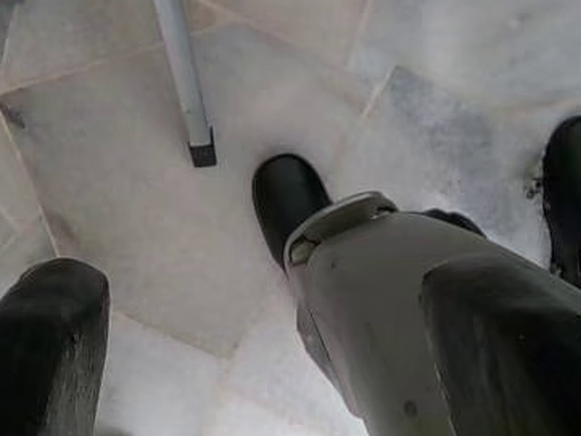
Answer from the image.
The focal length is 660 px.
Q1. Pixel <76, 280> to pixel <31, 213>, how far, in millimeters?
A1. 586 mm.

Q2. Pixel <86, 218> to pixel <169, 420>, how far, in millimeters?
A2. 228 mm.

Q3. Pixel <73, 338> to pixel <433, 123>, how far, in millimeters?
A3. 603 mm.

